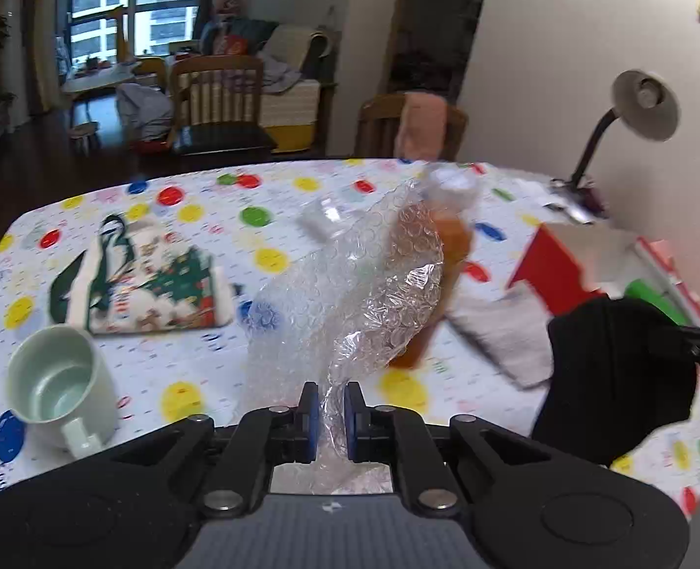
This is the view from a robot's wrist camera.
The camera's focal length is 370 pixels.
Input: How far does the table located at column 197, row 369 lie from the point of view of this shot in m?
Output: 0.30
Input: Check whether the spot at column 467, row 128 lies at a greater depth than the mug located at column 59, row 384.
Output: yes
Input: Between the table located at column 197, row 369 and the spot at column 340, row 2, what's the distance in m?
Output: 2.22
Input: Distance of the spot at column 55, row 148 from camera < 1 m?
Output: no
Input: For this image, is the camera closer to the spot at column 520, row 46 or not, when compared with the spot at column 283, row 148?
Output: yes
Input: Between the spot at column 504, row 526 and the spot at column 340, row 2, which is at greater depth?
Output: spot at column 340, row 2
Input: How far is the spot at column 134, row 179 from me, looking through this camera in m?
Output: 1.93
